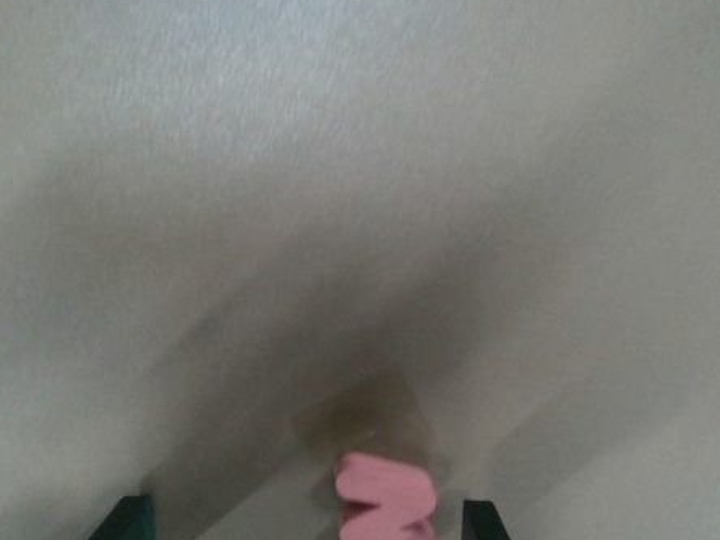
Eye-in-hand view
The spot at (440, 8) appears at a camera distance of 6in.
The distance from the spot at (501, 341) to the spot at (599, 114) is 2in.
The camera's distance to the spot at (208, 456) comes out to 6in.
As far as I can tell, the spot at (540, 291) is 6in from the camera.
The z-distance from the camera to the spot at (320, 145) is 6in.
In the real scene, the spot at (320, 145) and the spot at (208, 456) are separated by 3in, point to point.
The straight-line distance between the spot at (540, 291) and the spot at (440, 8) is 3in.
